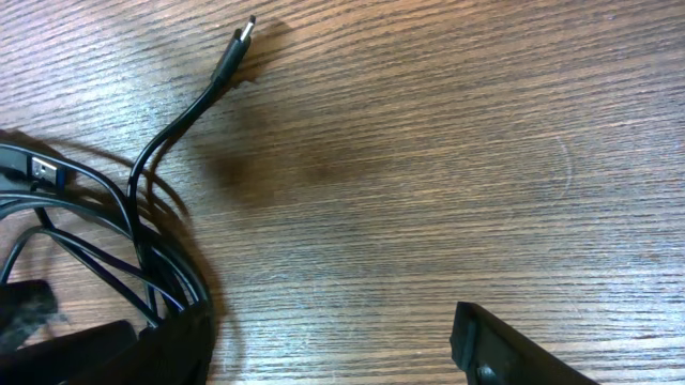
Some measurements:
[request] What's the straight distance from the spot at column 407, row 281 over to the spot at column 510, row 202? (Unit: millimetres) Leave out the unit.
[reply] 47
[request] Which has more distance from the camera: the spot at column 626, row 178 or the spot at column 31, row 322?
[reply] spot at column 31, row 322
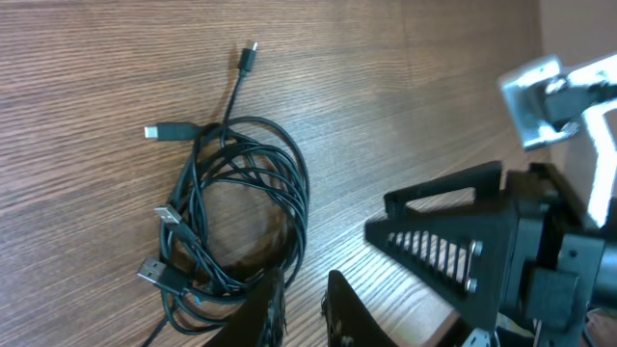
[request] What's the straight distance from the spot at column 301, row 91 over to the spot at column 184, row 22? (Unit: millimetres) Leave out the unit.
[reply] 104
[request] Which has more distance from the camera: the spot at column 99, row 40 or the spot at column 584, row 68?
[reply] spot at column 99, row 40
